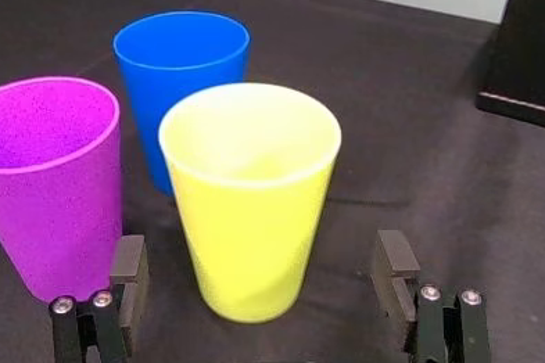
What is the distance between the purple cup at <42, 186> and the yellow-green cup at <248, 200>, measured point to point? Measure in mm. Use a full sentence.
The yellow-green cup at <248, 200> lies at a distance from the purple cup at <42, 186> of about 70 mm.

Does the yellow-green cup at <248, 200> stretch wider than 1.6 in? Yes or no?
Yes

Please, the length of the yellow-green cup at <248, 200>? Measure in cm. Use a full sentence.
The longest visible dimension of the yellow-green cup at <248, 200> is 9.1 cm.

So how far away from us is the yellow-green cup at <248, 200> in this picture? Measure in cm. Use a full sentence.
Looking through the camera, the yellow-green cup at <248, 200> is about 16.7 cm away.

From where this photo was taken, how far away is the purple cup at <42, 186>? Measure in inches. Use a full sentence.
The distance between the lens and the purple cup at <42, 186> is 7.2 in.

